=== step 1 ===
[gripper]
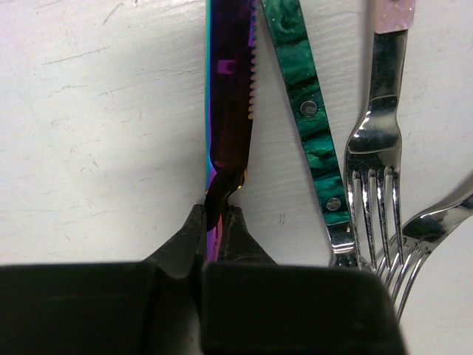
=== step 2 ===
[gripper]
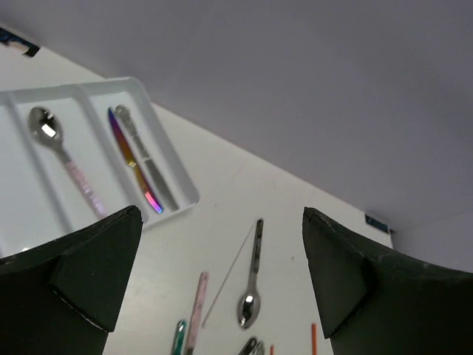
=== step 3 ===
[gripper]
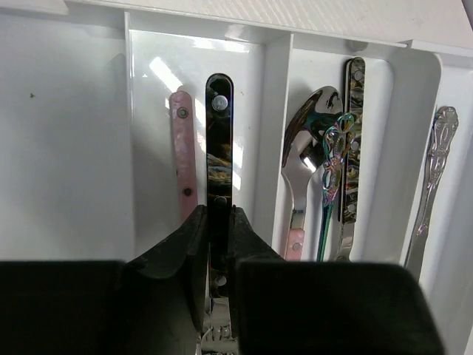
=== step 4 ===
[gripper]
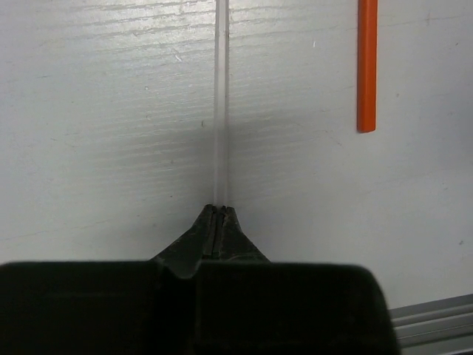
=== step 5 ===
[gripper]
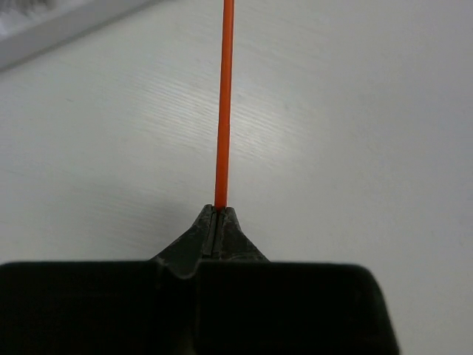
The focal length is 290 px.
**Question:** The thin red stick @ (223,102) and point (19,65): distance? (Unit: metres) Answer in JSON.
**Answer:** {"answer_m": 0.174}

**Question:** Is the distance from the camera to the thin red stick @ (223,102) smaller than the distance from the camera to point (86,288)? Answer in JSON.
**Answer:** {"answer": false}

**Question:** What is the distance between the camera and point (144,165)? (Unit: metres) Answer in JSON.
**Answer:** {"answer_m": 0.259}

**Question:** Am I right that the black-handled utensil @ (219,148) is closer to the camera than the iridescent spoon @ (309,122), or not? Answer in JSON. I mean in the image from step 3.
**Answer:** {"answer": true}

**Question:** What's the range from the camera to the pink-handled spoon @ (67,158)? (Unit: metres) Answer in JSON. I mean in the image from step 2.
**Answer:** {"answer_m": 0.445}

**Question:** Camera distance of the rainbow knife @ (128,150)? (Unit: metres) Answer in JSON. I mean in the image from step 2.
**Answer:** {"answer_m": 0.509}

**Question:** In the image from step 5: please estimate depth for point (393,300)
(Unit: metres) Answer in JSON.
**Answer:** {"answer_m": 0.293}

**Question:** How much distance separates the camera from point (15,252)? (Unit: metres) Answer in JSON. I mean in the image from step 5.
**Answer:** {"answer_m": 0.249}

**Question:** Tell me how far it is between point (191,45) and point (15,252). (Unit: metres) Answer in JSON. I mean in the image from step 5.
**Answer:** {"answer_m": 0.238}

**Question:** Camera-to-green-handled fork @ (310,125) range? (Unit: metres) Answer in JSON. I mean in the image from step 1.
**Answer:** {"answer_m": 0.119}

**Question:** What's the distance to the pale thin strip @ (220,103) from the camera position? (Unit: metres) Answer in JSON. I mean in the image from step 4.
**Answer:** {"answer_m": 0.134}

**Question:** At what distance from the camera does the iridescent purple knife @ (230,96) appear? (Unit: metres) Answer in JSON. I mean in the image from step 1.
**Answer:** {"answer_m": 0.110}

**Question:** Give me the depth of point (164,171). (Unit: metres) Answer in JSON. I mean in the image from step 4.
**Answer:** {"answer_m": 0.141}

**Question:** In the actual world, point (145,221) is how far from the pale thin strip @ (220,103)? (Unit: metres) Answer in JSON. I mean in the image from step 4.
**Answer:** {"answer_m": 0.070}

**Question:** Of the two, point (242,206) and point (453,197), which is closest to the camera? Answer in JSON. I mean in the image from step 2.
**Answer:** {"answer": "point (242,206)"}

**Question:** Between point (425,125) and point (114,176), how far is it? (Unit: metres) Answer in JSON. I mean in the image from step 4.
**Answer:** {"answer_m": 0.158}

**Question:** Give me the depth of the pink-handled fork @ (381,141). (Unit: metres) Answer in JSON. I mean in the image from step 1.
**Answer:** {"answer_m": 0.124}

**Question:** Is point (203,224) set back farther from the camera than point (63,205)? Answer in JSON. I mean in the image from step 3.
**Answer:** {"answer": false}

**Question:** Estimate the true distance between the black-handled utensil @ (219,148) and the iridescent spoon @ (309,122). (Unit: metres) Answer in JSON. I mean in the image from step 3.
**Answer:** {"answer_m": 0.074}

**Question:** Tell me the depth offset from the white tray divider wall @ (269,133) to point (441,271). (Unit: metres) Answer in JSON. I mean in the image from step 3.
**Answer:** {"answer_m": 0.099}

